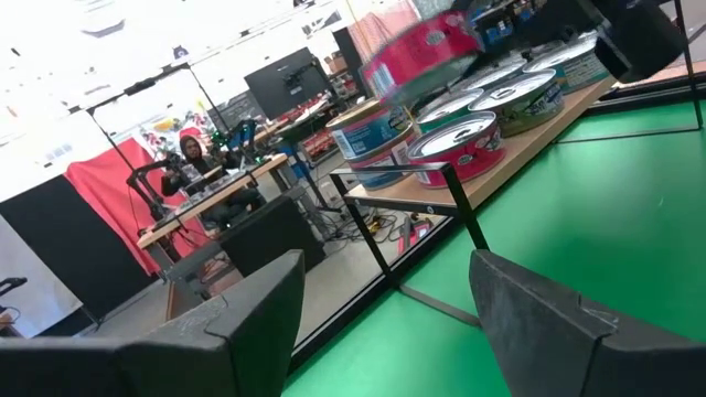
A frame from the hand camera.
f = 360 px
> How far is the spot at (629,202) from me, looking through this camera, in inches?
15.8 in
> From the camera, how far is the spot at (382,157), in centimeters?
36.9 cm
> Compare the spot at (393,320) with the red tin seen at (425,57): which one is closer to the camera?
the red tin seen at (425,57)
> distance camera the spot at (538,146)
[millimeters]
311 mm
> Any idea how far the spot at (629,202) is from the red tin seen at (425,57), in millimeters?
331 mm
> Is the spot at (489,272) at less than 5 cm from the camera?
no
